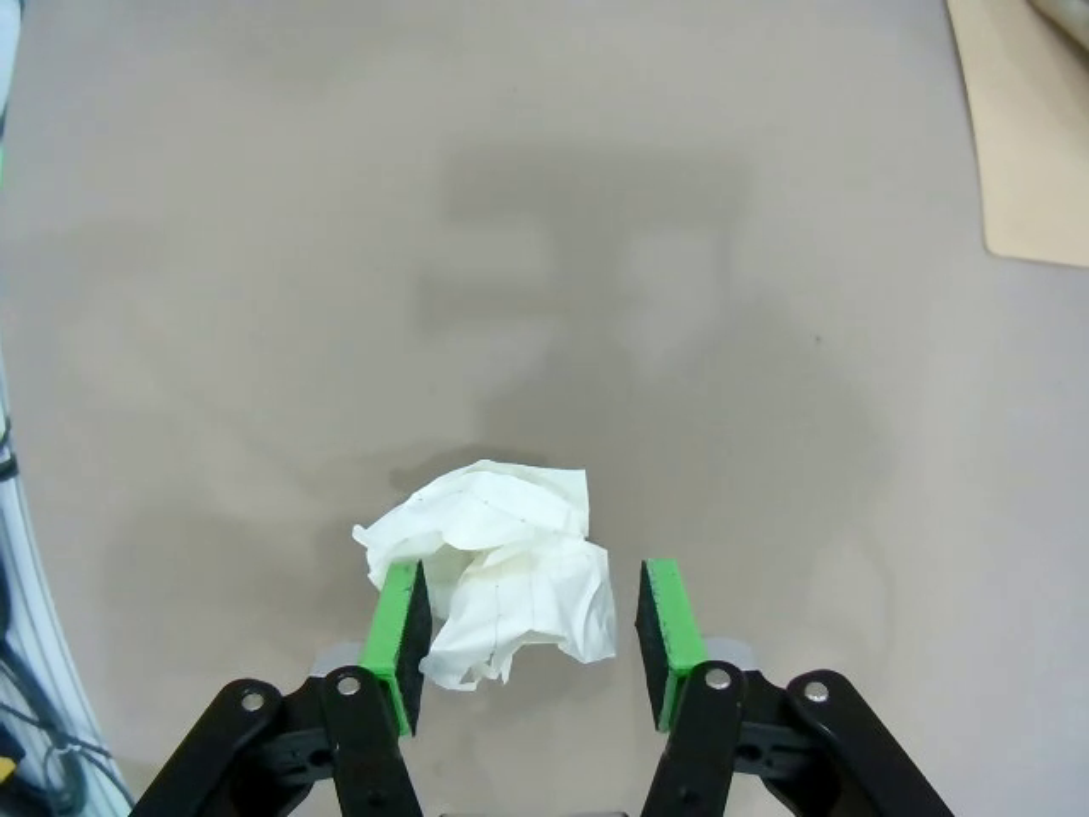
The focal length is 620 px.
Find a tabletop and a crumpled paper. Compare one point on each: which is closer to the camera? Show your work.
Tabletop: at (715, 256), depth ≈ 15.3 cm
Crumpled paper: at (502, 588), depth ≈ 12.6 cm
Depths: 12.6 < 15.3
Closer to the camera: crumpled paper
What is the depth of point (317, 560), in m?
0.172
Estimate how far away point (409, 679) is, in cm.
10.4
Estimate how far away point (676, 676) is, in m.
0.099
